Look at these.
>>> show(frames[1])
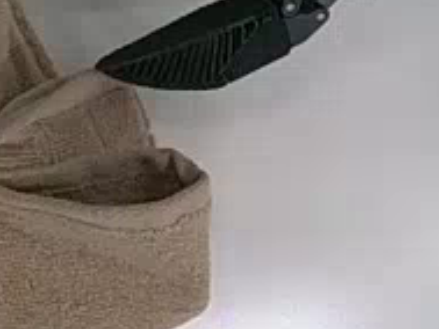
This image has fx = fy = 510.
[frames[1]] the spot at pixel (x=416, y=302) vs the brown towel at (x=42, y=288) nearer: The brown towel at (x=42, y=288)
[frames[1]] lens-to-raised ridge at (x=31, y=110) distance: 22 cm
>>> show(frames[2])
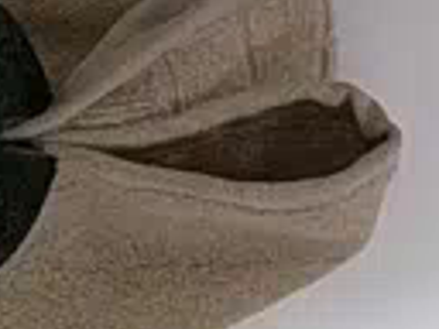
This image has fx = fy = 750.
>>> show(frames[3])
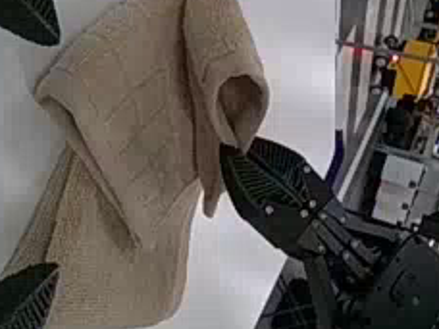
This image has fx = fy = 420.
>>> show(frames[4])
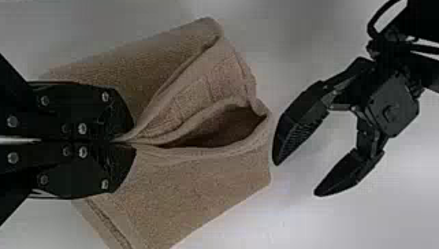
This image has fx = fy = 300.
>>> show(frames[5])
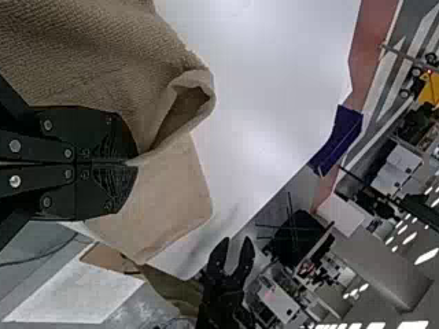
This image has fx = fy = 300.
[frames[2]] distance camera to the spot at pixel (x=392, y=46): 33 cm
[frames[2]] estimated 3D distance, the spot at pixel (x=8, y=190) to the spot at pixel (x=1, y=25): 4 cm
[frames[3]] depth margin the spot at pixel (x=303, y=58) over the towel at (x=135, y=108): 30 cm
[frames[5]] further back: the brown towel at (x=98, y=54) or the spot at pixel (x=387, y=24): The spot at pixel (x=387, y=24)
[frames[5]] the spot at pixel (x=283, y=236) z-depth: 413 cm
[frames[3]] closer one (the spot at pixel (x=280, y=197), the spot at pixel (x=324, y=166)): The spot at pixel (x=280, y=197)
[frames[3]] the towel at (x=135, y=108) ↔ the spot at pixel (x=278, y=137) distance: 34 cm
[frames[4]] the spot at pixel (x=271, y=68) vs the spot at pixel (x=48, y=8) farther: The spot at pixel (x=271, y=68)
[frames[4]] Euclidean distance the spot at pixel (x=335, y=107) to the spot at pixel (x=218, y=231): 20 cm
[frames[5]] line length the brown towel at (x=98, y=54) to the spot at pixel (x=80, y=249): 161 cm
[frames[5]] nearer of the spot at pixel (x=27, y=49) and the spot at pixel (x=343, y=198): The spot at pixel (x=27, y=49)
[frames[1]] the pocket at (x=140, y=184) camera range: 25 cm
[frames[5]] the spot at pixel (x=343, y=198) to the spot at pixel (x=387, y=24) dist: 505 cm
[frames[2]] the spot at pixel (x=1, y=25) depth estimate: 18 cm
